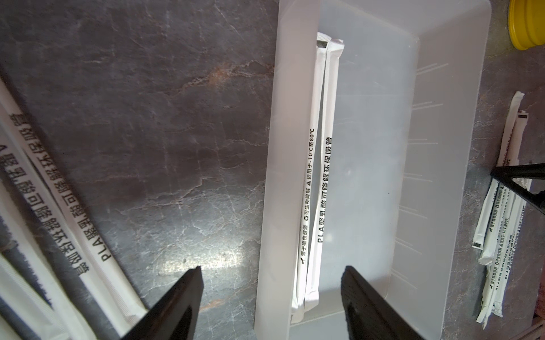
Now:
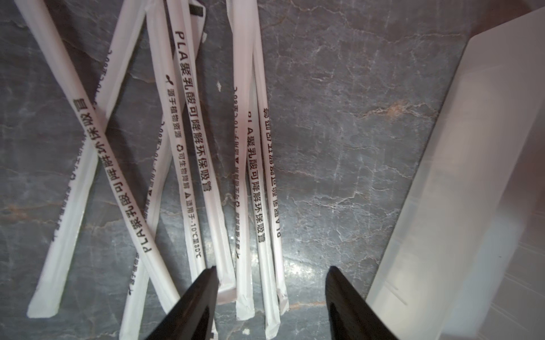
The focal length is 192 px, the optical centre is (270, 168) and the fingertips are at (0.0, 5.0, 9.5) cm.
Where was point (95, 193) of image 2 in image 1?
out of view
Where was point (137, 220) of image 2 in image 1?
out of view
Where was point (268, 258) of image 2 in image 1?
[103, 287]
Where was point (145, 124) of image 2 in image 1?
out of view
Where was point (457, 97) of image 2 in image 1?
[281, 45]
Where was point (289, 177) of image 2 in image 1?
[101, 187]
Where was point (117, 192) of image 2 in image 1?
out of view
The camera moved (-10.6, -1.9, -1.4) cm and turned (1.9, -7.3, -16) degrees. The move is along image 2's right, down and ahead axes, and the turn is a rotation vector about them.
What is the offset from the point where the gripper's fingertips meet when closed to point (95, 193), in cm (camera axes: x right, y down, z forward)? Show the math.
Same point in image 1: out of view, so can't triangulate
Depth: about 12.2 cm
Right of the camera = (x - centre x) * depth / focal length = (95 - 270) * 12.2 / 192 = -11.1 cm
Down from the camera = (y - centre y) * depth / focal length = (193 - 168) * 12.2 / 192 = 1.6 cm
Offset = (right, down, depth) - fingertips = (-11.1, 1.6, 12.2) - (0.0, 5.0, 9.5) = (-11.1, -3.4, 2.7) cm
Is that point where the fingertips would close? no
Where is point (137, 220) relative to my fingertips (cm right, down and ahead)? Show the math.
Same point in image 1: out of view, so can't triangulate
Depth: about 11.8 cm
Right of the camera: about -8.2 cm
Down from the camera: about 3.0 cm
Offset = (right, down, depth) - fingertips = (-8.2, 3.0, 11.8) - (0.0, 5.0, 9.5) = (-8.2, -2.0, 2.3) cm
Is that point where the fingertips would close? no
